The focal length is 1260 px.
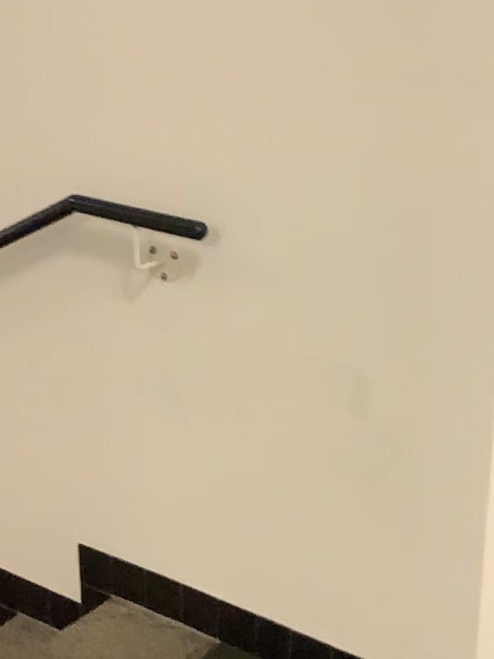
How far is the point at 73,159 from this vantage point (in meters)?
2.45

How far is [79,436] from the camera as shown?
2660 millimetres

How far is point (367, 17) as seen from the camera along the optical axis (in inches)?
77.5

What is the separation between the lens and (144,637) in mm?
2570

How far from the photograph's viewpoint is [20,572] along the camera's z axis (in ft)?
9.55

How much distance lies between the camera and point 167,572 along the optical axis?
8.55 ft

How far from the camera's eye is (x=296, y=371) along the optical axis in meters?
2.25

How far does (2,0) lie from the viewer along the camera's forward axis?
243 cm

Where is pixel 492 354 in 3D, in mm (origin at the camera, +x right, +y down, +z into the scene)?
(394, 39, 1997)

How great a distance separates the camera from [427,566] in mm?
2184

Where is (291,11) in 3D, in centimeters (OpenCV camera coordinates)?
(7, -52, 205)
